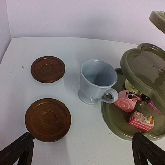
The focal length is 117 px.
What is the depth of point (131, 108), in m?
0.289
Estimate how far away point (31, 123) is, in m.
0.236
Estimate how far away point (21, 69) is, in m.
0.342
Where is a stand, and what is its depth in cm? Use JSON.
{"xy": [155, 78], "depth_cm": 22.7}
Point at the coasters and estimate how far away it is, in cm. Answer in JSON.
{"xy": [48, 119], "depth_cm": 25.5}
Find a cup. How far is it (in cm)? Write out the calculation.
Position in the image: (97, 81)
Endpoints: (96, 59), (98, 102)
Span in pixels = √((98 − 96)² + (102 − 59)²) = 43 px
Physical span ≈ 11.7 cm
Depth = focal length × physical span / span in pixels = 117 × 11.7 / 43 = 31.8 cm
